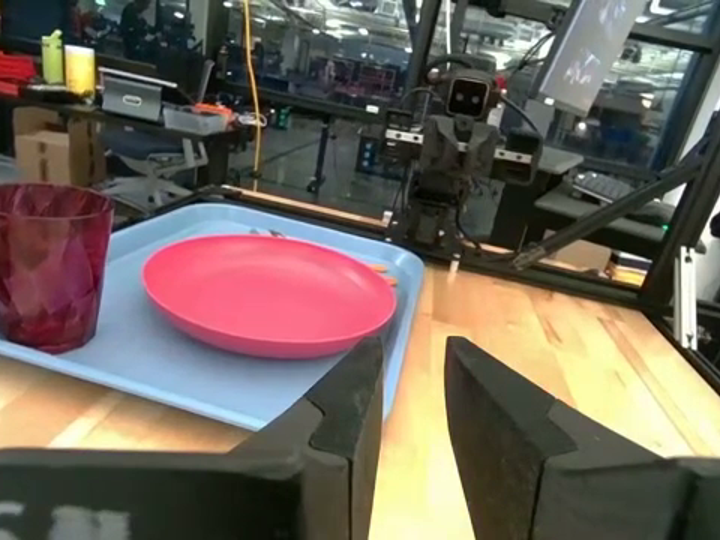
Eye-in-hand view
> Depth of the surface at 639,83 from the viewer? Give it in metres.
~3.423 metres
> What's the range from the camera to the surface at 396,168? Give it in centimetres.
~62.5 centimetres
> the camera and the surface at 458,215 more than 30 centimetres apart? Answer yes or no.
yes
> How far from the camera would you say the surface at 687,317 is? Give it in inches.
~27.0 inches
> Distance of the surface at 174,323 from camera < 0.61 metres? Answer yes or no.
yes
